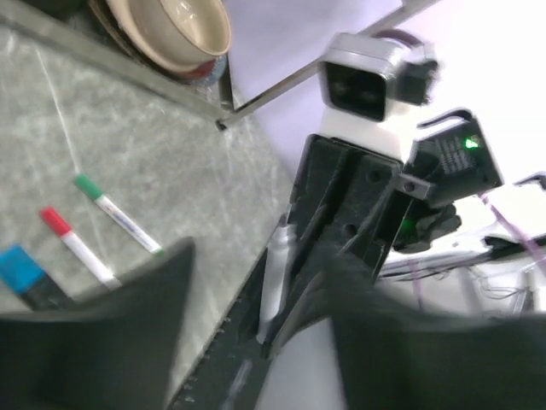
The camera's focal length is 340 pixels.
Which is farther out, the spot at pixel (216, 375) or the spot at pixel (484, 296)? Answer in JSON. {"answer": "spot at pixel (484, 296)"}
What is the distance between the camera and the spot at pixel (498, 143) (millimeters)? Answer in JSON. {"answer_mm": 662}
How far away does the spot at pixel (169, 274) sit from the point where this was shot (millimeters)? Answer in JSON. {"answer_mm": 98}
The spot at pixel (348, 159) is how far from the camera (millimeters)? Answer in JSON. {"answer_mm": 198}
Is the spot at pixel (379, 260) or is the spot at pixel (287, 15) the farther one from the camera? Answer in JSON. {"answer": "spot at pixel (287, 15)"}
Distance from the spot at pixel (484, 296) to the spot at pixel (169, 274) (millimeters)? Answer in JSON. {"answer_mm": 887}
